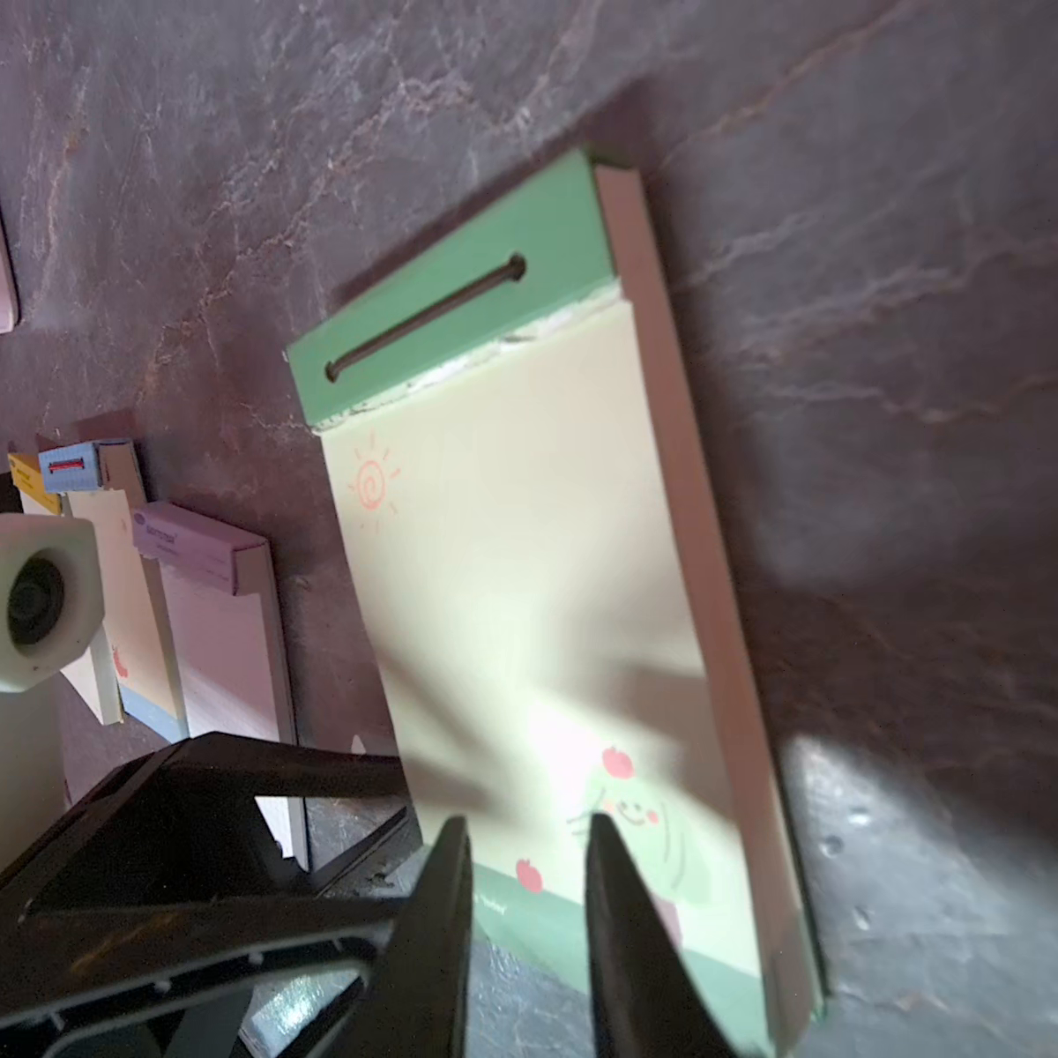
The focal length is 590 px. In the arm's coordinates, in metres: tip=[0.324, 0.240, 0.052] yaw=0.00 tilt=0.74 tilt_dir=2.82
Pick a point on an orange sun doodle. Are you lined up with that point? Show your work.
Orange sun doodle: pixel (379, 472)
Spot straight below the gripper: (600, 782)
Error right in the picture ≈ -0.058 m
Error up in the picture ≈ 0.049 m
Picture right, in the arm's axes = (cos(yaw), sin(yaw)) = (cos(0.00), sin(0.00)) = (1.000, 0.000)
Picture up, in the arm's axes = (-sin(yaw), cos(yaw)) = (0.000, 1.000)
Move = error right × picture right + error up × picture up = -0.058 × (1.000, 0.000) + 0.049 × (0.000, 1.000) = (-0.058, 0.049) m
New position = tip + move = (0.324, 0.240) + (-0.058, 0.049) = (0.266, 0.289) m
Length of the move = √((-0.058)² + 0.049²) = 0.076 m
Lined up (within 0.02 m)? 0.076 ≥ 0.02, so no
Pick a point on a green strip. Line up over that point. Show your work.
Green strip: pixel (543, 222)
Spot straight below the gripper: (600, 782)
Error right in the picture ≈ -0.011 m
Error up in the picture ≈ 0.092 m
Picture right, in the arm's axes = (cos(yaw), sin(yaw)) = (cos(0.00), sin(0.00)) = (1.000, 0.000)
Picture up, in the arm's axes = (-sin(yaw), cos(yaw)) = (0.000, 1.000)
Move = error right × picture right + error up × picture up = -0.011 × (1.000, 0.000) + 0.092 × (0.000, 1.000) = (-0.011, 0.092) m
New position = tip + move = (0.324, 0.240) + (-0.011, 0.092) = (0.313, 0.332) m
Length of the move = √((-0.011)² + 0.092²) = 0.093 m
Lined up already (within 0.02 m)? 0.093 ≥ 0.02, so no
